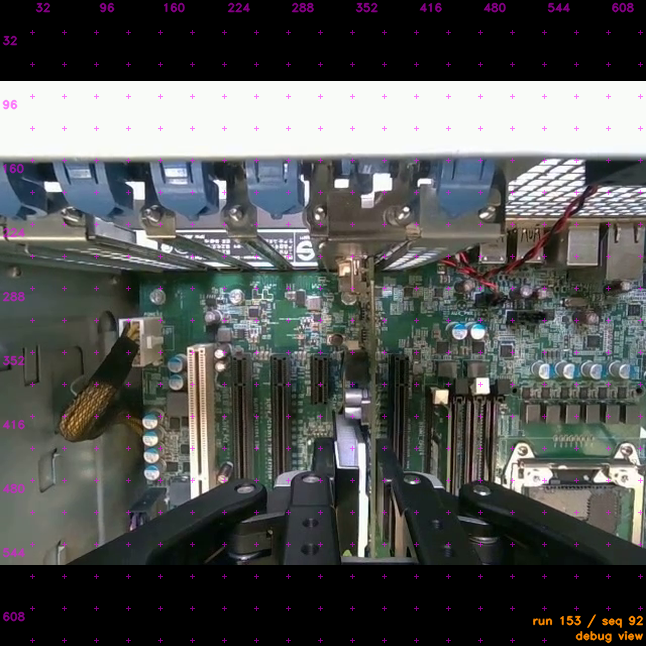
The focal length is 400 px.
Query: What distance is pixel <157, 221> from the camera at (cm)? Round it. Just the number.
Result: 10
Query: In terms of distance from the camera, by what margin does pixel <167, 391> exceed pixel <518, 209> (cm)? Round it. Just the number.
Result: 6
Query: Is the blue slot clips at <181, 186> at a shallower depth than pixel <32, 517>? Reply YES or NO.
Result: YES
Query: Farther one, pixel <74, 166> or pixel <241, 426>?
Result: pixel <241, 426>
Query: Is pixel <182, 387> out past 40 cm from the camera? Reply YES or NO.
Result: NO
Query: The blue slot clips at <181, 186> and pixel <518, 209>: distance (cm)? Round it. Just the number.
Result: 13
